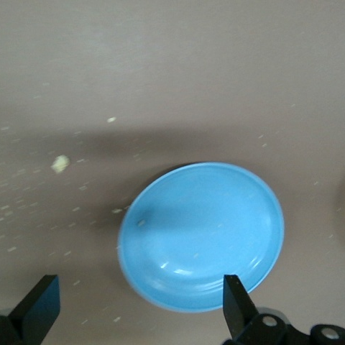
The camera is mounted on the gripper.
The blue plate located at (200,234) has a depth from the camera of 35.0 cm.
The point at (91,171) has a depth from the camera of 31.2 cm.
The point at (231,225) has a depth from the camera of 35.2 cm.
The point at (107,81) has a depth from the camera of 29.0 cm.
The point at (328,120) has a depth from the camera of 33.9 cm.
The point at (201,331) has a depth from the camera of 40.0 cm.
